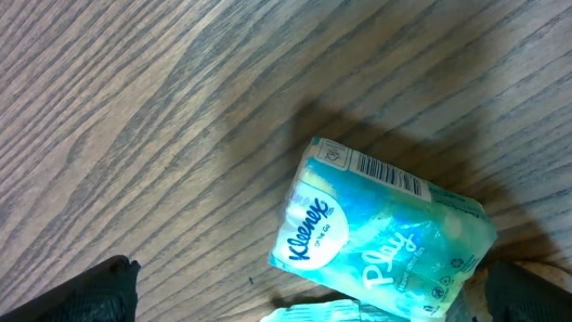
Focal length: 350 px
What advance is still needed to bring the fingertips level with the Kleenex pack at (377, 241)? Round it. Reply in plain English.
The fingertips would draw even with the Kleenex pack at (377, 241) after a forward move of 3 centimetres.
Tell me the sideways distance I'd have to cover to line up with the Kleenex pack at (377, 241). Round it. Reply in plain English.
Laterally, the Kleenex pack at (377, 241) lies away from the gripper tips by 2 centimetres right.
